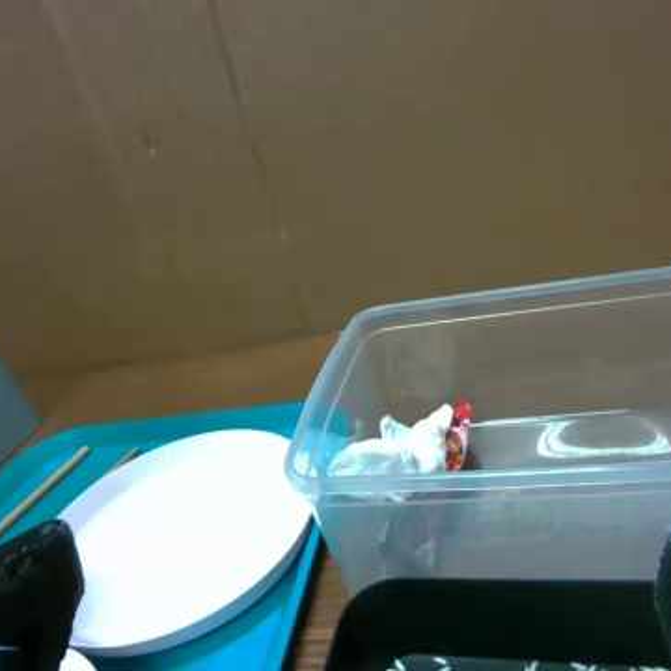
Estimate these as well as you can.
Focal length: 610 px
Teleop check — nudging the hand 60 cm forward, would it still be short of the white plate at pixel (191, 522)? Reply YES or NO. NO
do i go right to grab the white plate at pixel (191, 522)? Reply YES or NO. NO
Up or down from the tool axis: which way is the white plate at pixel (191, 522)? down
